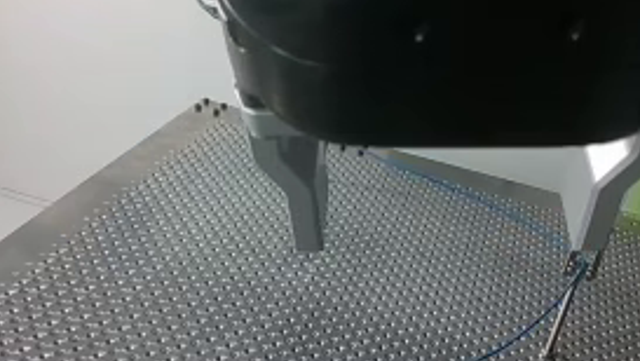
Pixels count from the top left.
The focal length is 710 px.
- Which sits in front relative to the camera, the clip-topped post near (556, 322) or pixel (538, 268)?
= clip-topped post near (556, 322)
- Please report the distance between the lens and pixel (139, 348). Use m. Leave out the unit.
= 0.679
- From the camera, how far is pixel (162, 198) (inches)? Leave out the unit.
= 36.0
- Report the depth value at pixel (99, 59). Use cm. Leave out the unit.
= 179.4
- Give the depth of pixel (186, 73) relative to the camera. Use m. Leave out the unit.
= 1.736
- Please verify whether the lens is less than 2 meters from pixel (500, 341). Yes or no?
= yes
